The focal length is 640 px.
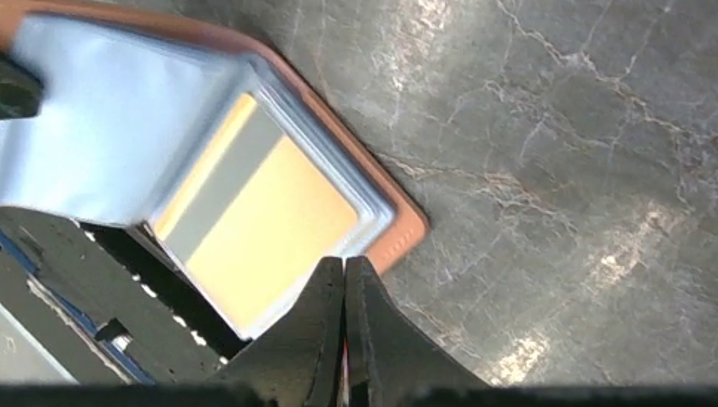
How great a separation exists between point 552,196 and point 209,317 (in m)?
0.172

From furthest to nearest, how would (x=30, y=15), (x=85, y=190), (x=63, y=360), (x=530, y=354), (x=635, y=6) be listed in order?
1. (x=63, y=360)
2. (x=85, y=190)
3. (x=530, y=354)
4. (x=30, y=15)
5. (x=635, y=6)

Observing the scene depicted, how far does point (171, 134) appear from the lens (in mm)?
212

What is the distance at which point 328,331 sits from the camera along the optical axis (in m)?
0.097

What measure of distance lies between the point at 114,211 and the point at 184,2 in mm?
80

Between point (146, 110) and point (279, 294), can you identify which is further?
point (279, 294)

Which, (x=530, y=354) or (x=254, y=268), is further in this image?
(x=254, y=268)

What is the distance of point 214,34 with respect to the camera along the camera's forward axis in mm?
199

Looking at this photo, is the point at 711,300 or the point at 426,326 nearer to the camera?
the point at 711,300

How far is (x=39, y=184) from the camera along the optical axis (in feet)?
0.702

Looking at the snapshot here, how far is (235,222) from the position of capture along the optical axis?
230mm

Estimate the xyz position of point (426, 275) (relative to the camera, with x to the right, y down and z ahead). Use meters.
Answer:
(0.022, 0.023, 0.207)

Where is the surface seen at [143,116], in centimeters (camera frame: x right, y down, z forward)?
(-6.9, -2.8, 20.3)

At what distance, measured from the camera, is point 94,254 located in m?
0.311

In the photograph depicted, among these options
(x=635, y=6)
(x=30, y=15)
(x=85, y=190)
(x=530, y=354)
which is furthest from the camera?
(x=85, y=190)

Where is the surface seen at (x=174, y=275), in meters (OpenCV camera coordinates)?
(-0.084, 0.033, 0.291)

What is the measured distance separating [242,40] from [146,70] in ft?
0.108

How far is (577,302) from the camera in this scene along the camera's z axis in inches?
7.15

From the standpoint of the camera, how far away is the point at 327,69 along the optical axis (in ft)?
0.642

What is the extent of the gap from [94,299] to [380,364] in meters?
0.282

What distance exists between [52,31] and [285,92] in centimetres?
6.8

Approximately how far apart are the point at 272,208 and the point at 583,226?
0.101 m

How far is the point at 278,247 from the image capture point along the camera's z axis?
0.731 ft
